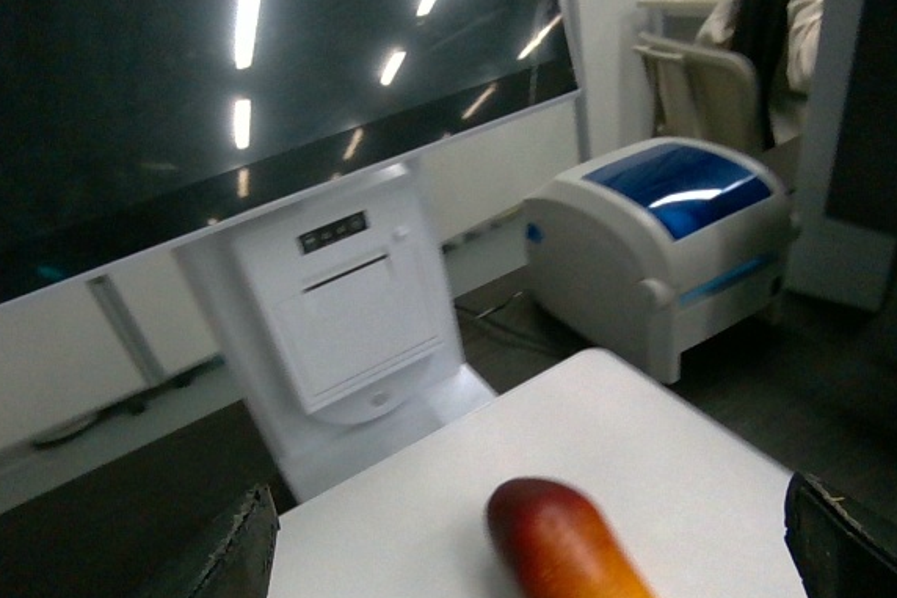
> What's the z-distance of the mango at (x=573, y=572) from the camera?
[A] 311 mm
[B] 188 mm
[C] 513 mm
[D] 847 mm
A
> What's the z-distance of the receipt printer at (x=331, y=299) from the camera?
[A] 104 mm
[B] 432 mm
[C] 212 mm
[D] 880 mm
B
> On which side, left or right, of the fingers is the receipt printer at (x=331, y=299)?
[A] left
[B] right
A
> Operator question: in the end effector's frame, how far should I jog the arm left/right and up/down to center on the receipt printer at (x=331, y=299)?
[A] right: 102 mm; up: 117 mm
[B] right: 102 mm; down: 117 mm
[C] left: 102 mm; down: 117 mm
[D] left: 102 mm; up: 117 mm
C
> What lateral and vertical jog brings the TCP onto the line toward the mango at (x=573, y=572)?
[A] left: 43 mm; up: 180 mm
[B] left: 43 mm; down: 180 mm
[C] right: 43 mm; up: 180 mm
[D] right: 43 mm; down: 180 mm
D
